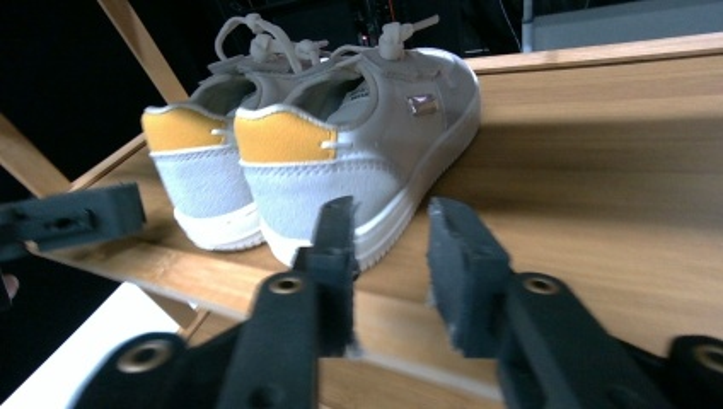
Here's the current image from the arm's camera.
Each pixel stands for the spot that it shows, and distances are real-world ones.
(1) Determine the distance from pixel column 464, row 220 to pixel column 471, row 290. Tell me briefly.
Solution: About 0.8 in, straight-line.
(2) Determine the distance from pixel column 660, row 293 to pixel column 522, row 285. Tell me briefly.
Solution: About 3.0 in, straight-line.
(3) Determine the distance from pixel column 277, row 370 to pixel column 713, row 247. Tell me briefly.
Solution: About 5.6 in, straight-line.
(4) From the camera, how far is pixel column 522, row 285? Tell me briefly.
Solution: It's 2.7 in away.
(5) What's the depth of pixel column 713, row 247 in this frame? Tell me briefly.
Solution: 4.6 in or so.
(6) does pixel column 464, row 220 sit further than 2 in away from the lens
(Y/N)
Solution: Y
